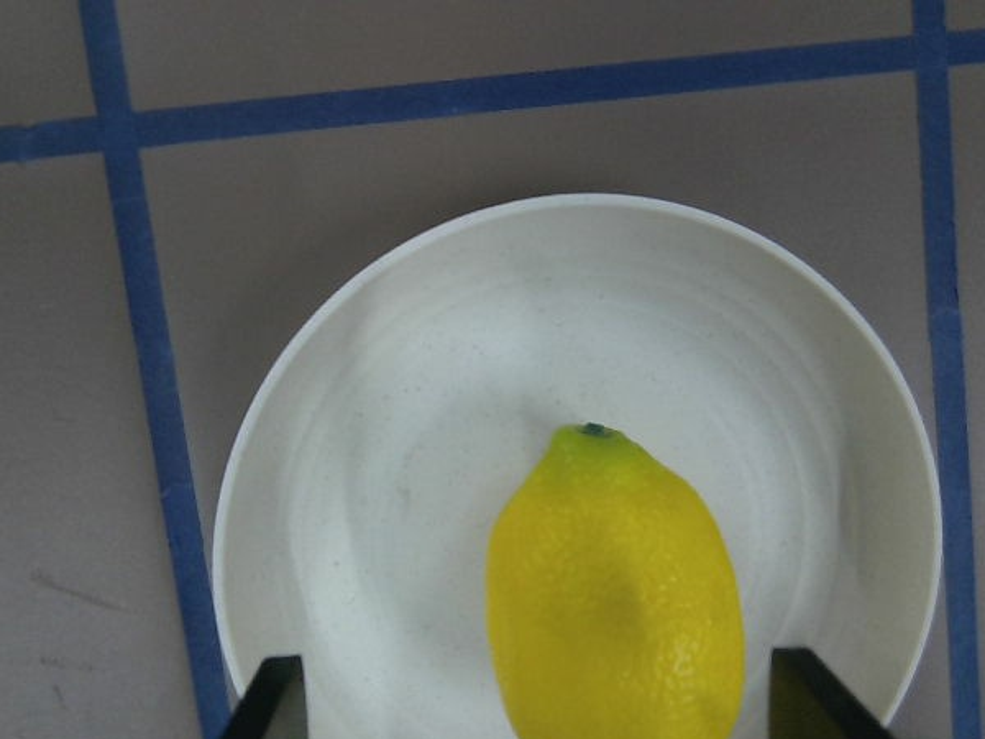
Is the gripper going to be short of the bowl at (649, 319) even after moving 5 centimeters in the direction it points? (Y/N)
Y
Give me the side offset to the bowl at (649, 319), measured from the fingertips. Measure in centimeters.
Right: 3.7 centimeters
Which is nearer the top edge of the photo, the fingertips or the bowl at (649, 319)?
The bowl at (649, 319)
